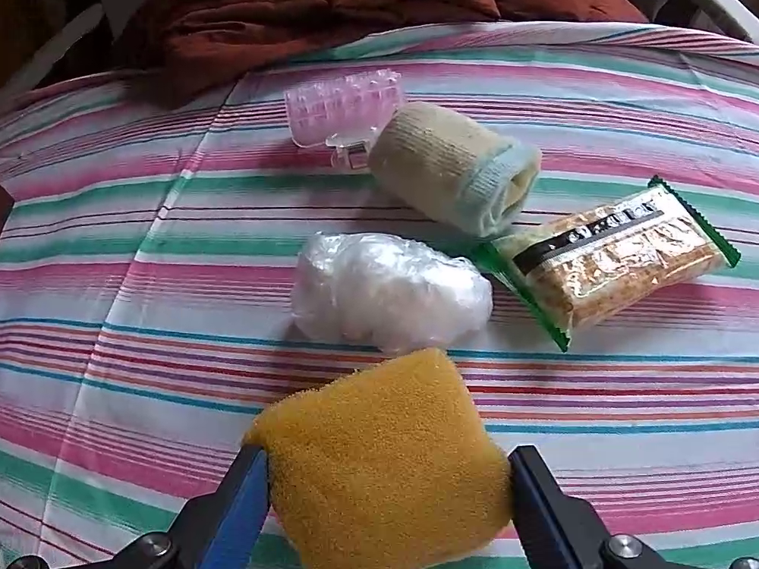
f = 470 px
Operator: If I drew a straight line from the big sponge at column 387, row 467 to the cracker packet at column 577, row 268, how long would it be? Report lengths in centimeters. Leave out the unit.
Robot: 11.3
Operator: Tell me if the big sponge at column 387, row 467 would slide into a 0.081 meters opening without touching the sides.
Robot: Yes
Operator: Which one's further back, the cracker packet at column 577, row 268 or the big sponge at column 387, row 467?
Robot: cracker packet
